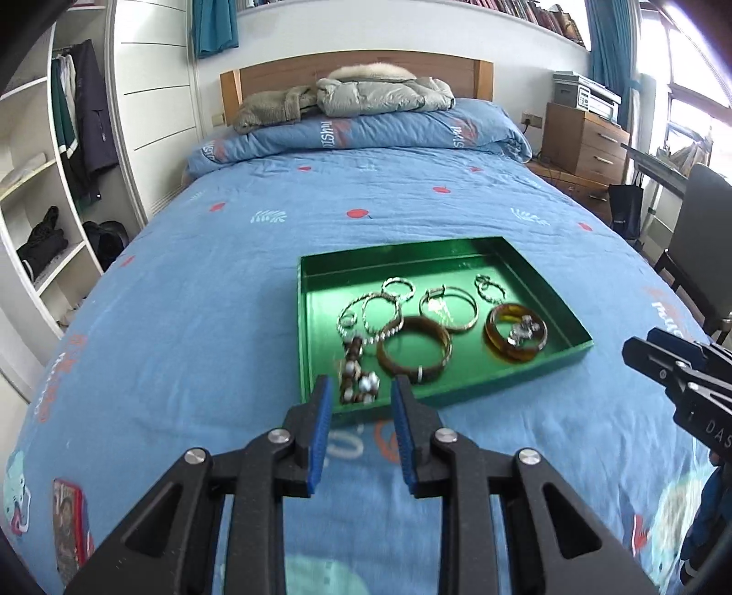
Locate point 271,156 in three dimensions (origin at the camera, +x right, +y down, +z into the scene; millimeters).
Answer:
(-375, -632, 1003)

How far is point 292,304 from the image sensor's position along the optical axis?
331 mm

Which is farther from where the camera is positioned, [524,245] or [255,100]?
[255,100]

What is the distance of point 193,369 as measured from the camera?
0.866 ft

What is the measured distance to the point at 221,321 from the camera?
1.039 feet

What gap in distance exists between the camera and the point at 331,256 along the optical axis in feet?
1.168

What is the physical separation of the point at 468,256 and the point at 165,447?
0.446 m

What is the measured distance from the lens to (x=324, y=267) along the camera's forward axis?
0.364m

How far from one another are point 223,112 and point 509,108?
1775mm

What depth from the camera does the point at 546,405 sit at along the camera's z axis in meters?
0.213

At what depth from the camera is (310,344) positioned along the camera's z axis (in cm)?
28.4

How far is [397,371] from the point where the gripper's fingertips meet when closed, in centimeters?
12.1

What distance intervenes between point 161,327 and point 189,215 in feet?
1.426

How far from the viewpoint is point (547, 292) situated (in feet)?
0.975

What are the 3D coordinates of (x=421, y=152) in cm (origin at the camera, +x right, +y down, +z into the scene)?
(22.5, -59.1, 93.3)

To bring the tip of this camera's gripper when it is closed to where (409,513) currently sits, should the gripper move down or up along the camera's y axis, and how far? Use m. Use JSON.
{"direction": "down", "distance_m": 0.115}

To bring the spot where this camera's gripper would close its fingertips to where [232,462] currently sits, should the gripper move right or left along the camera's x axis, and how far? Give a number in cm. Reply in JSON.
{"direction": "left", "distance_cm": 3.9}

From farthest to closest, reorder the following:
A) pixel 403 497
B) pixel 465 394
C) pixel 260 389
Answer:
pixel 260 389, pixel 465 394, pixel 403 497

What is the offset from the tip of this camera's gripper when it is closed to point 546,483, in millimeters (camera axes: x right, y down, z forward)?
(49, 12, -79)

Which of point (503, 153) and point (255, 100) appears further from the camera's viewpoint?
point (503, 153)

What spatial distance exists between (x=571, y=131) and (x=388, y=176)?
1408 millimetres

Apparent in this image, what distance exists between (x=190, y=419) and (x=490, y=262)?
0.426 metres

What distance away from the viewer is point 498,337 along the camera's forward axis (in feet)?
0.860

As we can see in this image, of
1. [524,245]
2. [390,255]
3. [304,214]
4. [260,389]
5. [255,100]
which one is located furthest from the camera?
[255,100]

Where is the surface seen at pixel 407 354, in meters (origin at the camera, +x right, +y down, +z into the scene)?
(0.044, 0.045, 0.268)

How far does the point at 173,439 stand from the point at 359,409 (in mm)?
186

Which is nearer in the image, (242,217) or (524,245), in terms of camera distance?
(524,245)
